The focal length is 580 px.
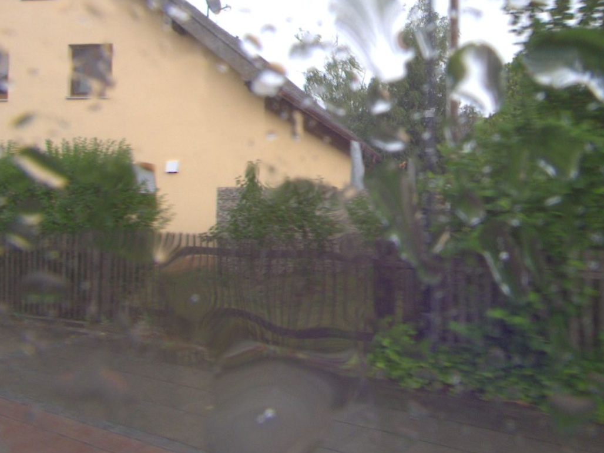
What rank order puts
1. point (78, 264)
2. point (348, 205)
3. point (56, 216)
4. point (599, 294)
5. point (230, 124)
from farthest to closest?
1. point (230, 124)
2. point (348, 205)
3. point (56, 216)
4. point (78, 264)
5. point (599, 294)

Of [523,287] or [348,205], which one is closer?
[523,287]

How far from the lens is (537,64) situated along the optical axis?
4408mm

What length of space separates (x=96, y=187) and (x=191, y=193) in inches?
231

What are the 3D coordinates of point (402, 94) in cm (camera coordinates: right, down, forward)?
(698, -873, 3904)

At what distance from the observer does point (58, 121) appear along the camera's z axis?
14.4 meters

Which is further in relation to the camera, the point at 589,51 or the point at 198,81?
the point at 198,81

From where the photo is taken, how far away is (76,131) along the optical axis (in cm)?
1423

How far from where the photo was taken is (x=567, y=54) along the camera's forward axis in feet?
15.8

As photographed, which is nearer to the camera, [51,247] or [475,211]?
[475,211]

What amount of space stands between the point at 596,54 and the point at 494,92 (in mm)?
26986

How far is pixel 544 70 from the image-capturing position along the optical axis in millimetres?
4417

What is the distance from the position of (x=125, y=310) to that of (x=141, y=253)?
2.19 feet

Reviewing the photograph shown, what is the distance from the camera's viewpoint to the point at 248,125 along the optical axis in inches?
509

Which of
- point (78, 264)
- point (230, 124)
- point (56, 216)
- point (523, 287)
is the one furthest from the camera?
point (230, 124)

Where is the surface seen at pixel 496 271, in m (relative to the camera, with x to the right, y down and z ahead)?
(1.49, 0.33, 4.25)

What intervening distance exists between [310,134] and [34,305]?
895 centimetres

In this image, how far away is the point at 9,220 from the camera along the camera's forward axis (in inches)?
331

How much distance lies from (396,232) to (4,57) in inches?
419

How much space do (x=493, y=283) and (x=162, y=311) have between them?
5.10 meters

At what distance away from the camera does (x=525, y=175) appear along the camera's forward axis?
14.8 feet

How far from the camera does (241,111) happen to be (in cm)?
1302

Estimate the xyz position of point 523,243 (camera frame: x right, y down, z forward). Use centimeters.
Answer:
(168, 13, 419)
